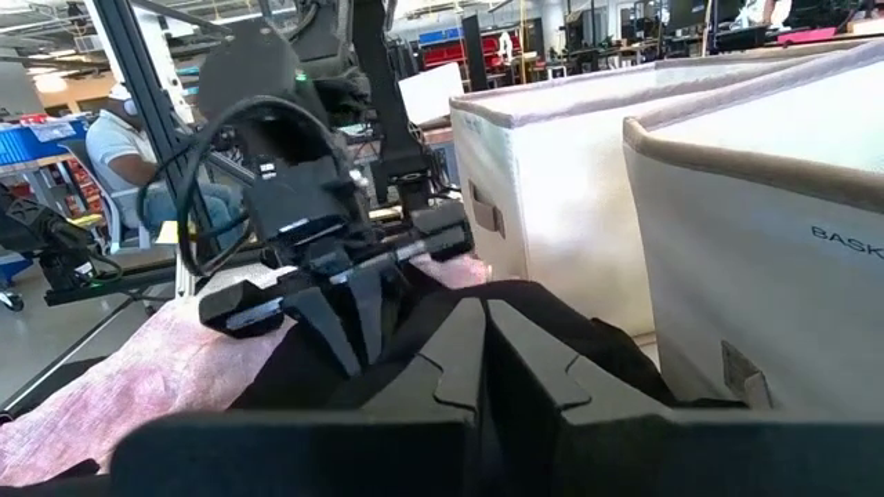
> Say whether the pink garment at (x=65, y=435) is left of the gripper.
Yes
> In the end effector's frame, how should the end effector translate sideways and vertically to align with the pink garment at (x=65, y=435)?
Left 318 millimetres / down 213 millimetres
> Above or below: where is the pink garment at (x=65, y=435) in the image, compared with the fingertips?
Below
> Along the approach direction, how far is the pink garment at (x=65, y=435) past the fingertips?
~187 millimetres
